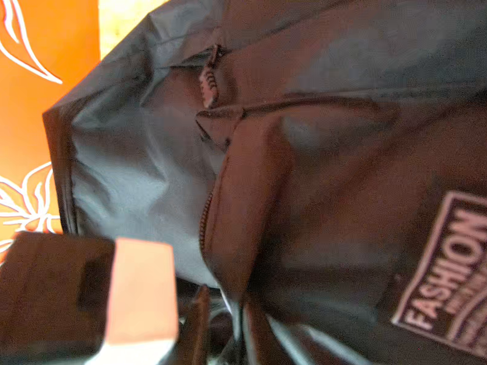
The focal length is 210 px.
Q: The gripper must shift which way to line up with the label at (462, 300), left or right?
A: right
